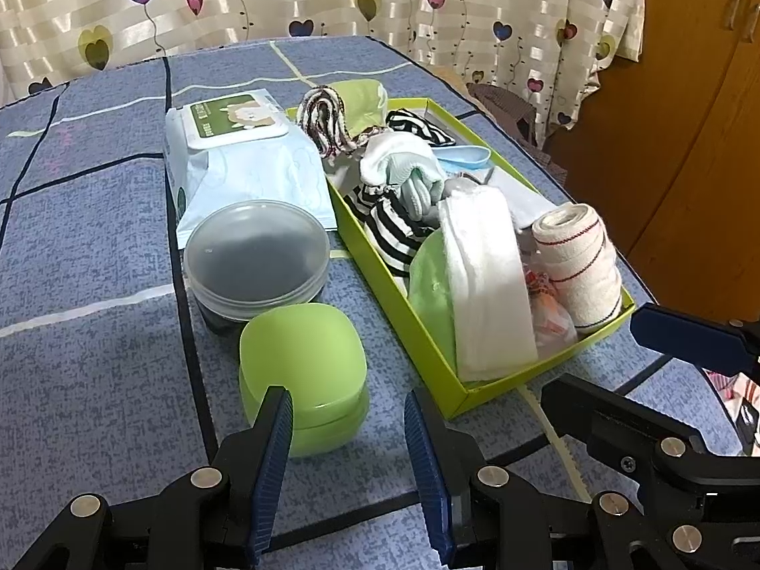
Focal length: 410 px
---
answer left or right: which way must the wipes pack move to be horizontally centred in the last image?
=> right
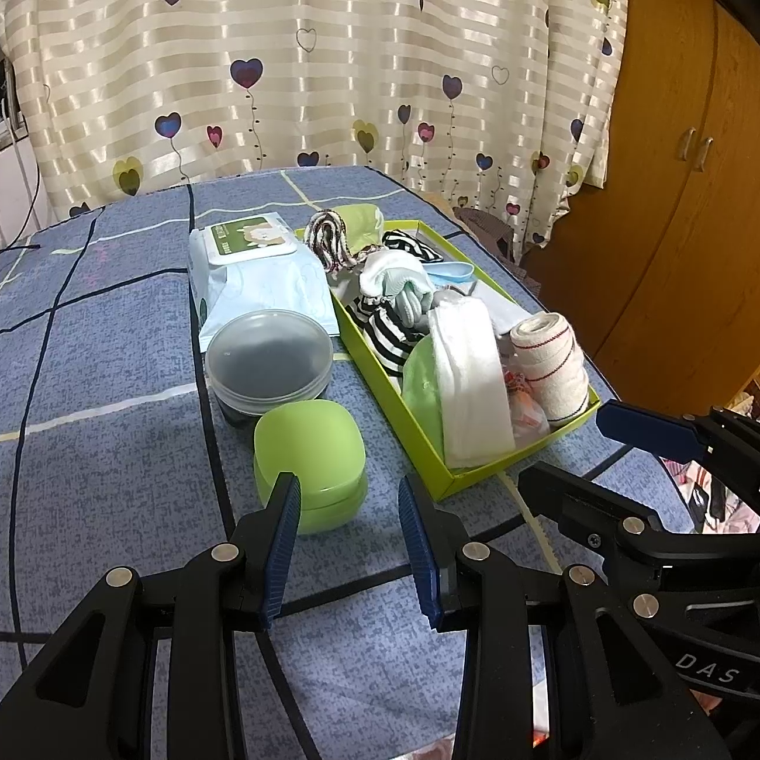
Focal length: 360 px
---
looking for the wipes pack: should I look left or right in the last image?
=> left
